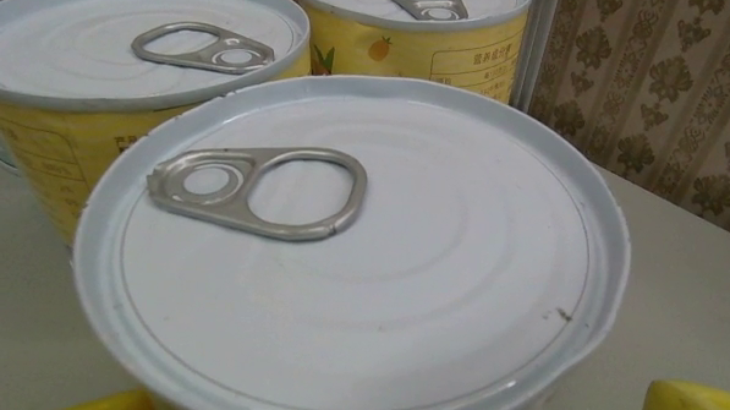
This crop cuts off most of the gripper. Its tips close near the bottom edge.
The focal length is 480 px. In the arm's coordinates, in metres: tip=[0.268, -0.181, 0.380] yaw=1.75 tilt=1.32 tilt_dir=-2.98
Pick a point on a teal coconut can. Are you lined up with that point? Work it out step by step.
Teal coconut can: pixel (355, 258)
Going straight down, the gripper lands at: (404, 408)
Gap right in the picture ≈ -0.009 m
Gap up in the picture ≈ -0.004 m
Picture right, in the arm's axes = (cos(yaw), sin(yaw)) = (cos(1.75), sin(1.75)) = (-0.178, 0.984)
Picture up, in the arm's axes = (-sin(yaw), cos(yaw)) = (-0.984, -0.178)
Move = gap right · picture right + gap up · picture up = -0.009 · (-0.178, 0.984) + (-0.004) · (-0.984, -0.178) = (0.006, -0.008) m
New position = tip + move = (0.268, -0.181) + (0.006, -0.008) = (0.274, -0.189) m
Length of the move = √(0.006² + (-0.008)²) = 0.010 m
Lined up (within 0.02 m)? 0.010 < 0.02, so yes
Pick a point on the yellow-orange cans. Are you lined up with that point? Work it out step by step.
Yellow-orange cans: pixel (147, 75)
Going straight down, the gripper lands at: (404, 408)
Gap right in the picture ≈ -0.055 m
Gap up in the picture ≈ 0.045 m
Picture right, in the arm's axes = (cos(yaw), sin(yaw)) = (cos(1.75), sin(1.75)) = (-0.178, 0.984)
Picture up, in the arm's axes = (-sin(yaw), cos(yaw)) = (-0.984, -0.178)
Move = gap right · picture right + gap up · picture up = -0.055 · (-0.178, 0.984) + 0.045 · (-0.984, -0.178) = (-0.034, -0.062) m
New position = tip + move = (0.268, -0.181) + (-0.034, -0.062) = (0.234, -0.243) m
Length of the move = √((-0.034)² + (-0.062)²) = 0.071 m
Lined up (within 0.02 m)? 0.071 ≥ 0.02, so no
